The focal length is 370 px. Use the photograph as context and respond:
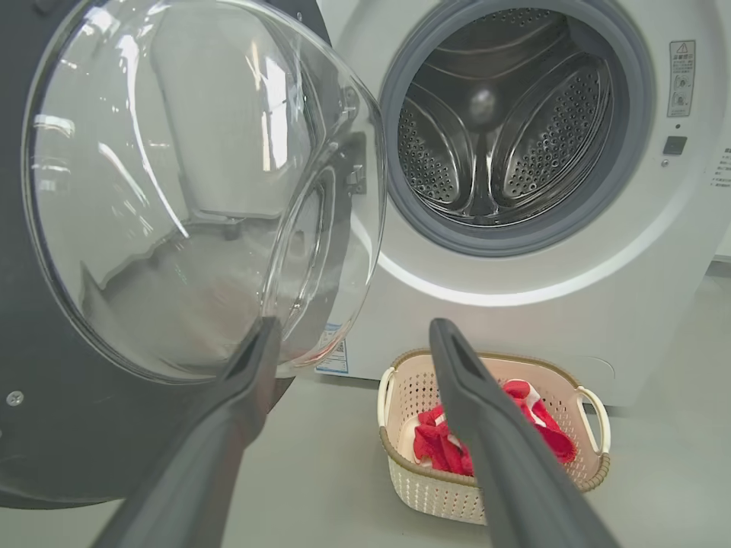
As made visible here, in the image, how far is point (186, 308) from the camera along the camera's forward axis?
22.4 centimetres

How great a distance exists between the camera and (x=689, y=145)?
1.371 ft

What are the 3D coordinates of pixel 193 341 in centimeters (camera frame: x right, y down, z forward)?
(-10.8, 4.3, 23.6)

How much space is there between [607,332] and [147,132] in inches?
24.16

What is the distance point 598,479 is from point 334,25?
0.596 metres

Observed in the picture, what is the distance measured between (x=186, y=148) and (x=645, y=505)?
705 mm

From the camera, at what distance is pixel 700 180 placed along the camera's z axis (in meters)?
0.421

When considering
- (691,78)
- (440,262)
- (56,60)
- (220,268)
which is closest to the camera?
(56,60)

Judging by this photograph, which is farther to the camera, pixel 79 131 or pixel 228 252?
pixel 228 252

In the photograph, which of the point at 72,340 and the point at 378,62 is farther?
the point at 378,62

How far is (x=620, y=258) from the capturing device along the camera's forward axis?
0.496 m

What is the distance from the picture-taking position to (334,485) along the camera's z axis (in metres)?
0.552

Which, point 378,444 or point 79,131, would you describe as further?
point 378,444

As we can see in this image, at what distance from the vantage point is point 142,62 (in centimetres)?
18.0

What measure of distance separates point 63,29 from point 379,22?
0.346 meters

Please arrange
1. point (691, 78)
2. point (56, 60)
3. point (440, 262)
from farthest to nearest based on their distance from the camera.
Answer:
1. point (440, 262)
2. point (691, 78)
3. point (56, 60)

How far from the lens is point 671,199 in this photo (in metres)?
0.453

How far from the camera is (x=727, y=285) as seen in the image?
38.88 inches

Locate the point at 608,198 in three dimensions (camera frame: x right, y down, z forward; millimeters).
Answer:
(305, -94, 466)

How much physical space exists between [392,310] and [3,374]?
492 mm

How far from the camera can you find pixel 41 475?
0.179 metres

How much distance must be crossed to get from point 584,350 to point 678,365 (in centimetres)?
34.9

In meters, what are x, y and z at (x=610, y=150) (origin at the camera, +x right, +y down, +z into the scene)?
(0.299, -0.151, 0.452)
